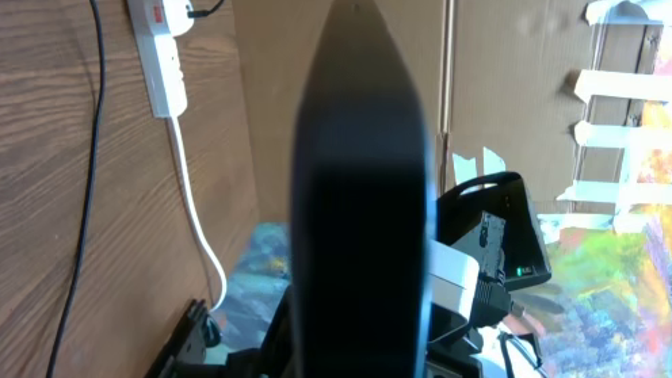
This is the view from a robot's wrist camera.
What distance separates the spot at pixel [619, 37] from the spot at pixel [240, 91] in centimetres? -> 77.7 centimetres
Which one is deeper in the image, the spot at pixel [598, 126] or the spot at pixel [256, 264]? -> I'd go with the spot at pixel [256, 264].
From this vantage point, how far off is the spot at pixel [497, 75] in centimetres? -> 89.7 centimetres, roughly.
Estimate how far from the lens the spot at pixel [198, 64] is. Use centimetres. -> About 71.9 centimetres.
